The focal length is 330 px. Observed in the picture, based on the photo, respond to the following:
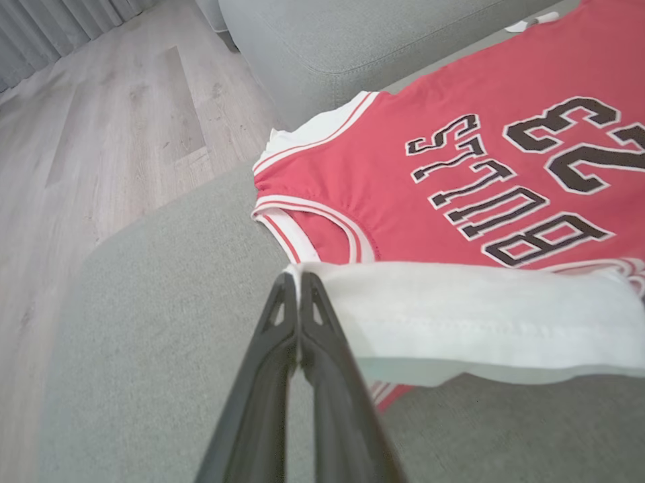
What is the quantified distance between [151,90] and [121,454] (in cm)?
179.0

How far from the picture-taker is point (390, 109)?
1.099 ft

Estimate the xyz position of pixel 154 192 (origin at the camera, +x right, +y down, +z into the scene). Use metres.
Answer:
(-0.551, -0.164, 1.043)

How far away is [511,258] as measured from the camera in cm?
21.1

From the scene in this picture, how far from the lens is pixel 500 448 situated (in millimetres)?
162

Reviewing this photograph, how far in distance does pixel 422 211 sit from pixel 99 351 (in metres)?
0.30

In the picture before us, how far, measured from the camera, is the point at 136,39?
2222 mm

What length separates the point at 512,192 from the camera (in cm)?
23.6

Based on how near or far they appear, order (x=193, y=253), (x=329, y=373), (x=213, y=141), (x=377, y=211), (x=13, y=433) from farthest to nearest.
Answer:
(x=213, y=141), (x=13, y=433), (x=193, y=253), (x=377, y=211), (x=329, y=373)

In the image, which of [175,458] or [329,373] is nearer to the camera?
[329,373]

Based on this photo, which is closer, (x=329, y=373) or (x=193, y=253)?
(x=329, y=373)

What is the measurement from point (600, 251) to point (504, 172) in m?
0.08

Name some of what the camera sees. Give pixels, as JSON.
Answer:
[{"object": "white sleeve", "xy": [472, 323]}]

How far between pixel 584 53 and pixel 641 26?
5.7cm

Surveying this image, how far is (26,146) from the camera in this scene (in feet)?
5.35

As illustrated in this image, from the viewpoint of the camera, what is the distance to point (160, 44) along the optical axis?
78.17 inches

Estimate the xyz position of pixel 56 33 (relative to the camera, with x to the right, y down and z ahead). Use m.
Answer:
(-2.217, -1.754, 2.537)

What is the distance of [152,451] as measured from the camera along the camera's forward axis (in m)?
0.20
